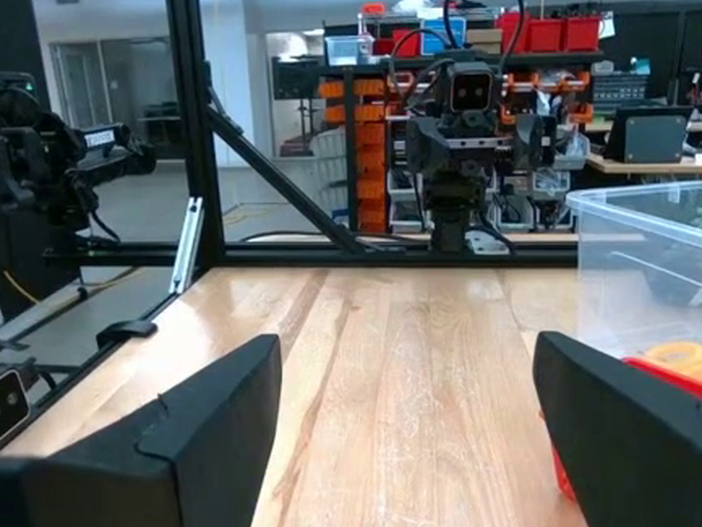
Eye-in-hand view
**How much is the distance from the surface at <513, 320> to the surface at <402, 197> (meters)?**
1.776 m

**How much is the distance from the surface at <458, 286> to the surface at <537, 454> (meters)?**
0.337 m

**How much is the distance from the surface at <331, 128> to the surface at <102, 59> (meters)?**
2.855 m

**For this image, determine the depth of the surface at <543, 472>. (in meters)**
0.353 m

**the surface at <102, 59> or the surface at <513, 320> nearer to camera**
The surface at <513, 320>

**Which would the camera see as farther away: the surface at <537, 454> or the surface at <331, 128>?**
The surface at <331, 128>

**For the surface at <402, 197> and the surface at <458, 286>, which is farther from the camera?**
The surface at <402, 197>

